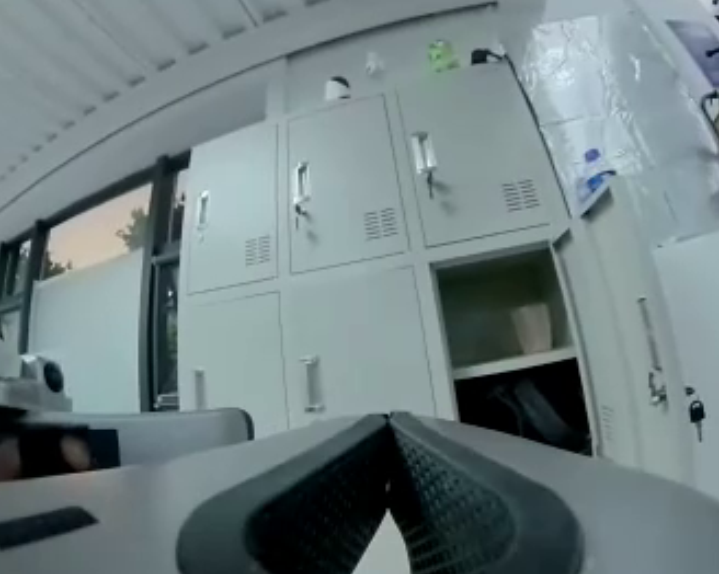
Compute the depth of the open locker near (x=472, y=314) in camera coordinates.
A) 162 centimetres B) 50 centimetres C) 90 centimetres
C
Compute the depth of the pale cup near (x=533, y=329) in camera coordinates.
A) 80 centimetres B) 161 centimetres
A
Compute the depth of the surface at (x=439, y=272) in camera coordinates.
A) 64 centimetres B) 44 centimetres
A
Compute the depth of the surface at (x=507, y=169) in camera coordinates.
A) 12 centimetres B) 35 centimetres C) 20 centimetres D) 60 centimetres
D
